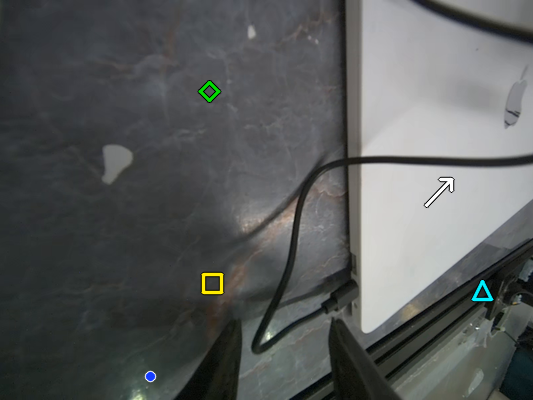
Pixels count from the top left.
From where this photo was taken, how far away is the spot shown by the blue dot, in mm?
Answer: About 89 mm
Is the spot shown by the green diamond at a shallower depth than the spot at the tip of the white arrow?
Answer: Yes
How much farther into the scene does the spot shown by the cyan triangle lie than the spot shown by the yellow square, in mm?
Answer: About 170 mm
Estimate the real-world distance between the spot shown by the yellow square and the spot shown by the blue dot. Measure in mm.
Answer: About 40 mm
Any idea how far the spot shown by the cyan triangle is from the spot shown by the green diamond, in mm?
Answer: About 373 mm
